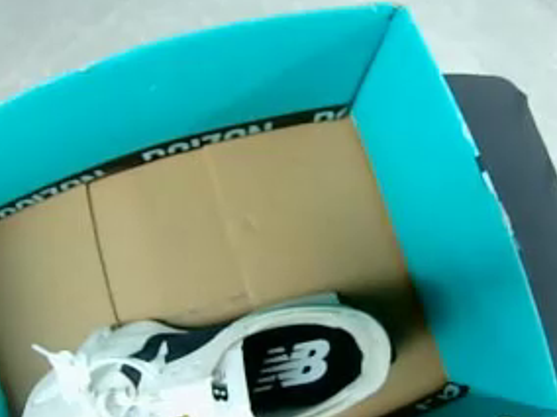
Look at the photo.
**Question:** Guess how far point (259, 32) is from the lens. No need to be exact. Tell me briefly.
**Answer:** Point (259, 32) sits 246 millimetres from the camera.

**Question:** What's farther from the viewpoint: point (220, 204) or point (440, 261)? Tell me briefly.
**Answer:** Between point (220, 204) and point (440, 261), the greater distance from the camera belongs to point (220, 204).

**Question:** Tell me if point (83, 230) is beyond 600 millimetres from the camera.
**Answer:** No

**Question:** Range to point (38, 269)? No need to be exact. Tell me briefly.
**Answer:** Point (38, 269) sits 329 millimetres from the camera.

**Question:** What's the distance to point (226, 122) from the camera position? No need to be exact. Tell me briefly.
**Answer:** In camera coordinates, point (226, 122) has a depth of 342 millimetres.

**Question:** Where along the depth axis is point (303, 177), counting from the camera? No need to be exact. Tell me briefly.
**Answer:** The distance between the lens and point (303, 177) is 367 millimetres.

